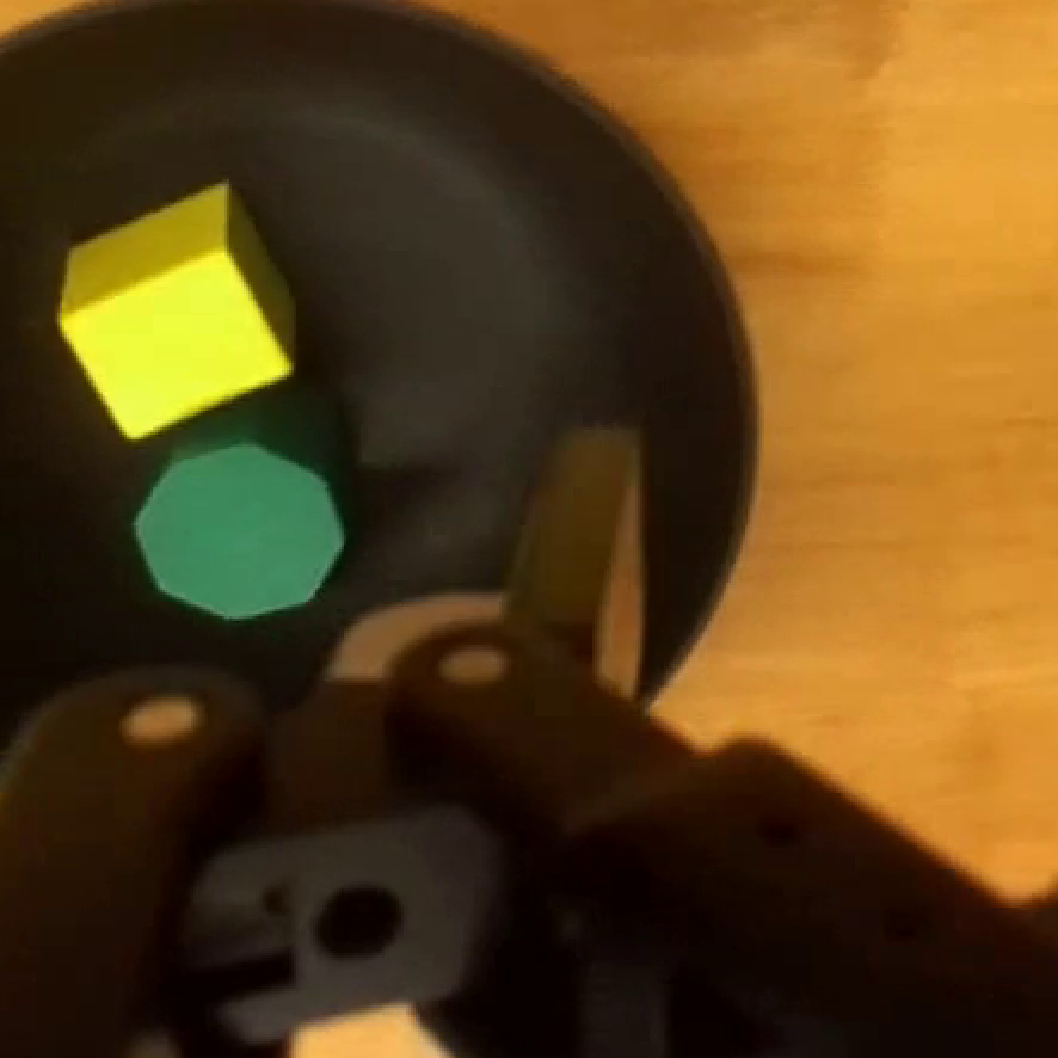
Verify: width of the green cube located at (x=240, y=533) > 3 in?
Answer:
no
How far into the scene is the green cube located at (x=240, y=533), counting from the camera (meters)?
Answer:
0.344
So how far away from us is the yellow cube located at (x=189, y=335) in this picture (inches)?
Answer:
12.7
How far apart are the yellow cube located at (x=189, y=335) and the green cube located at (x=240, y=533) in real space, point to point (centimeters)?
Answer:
4.5
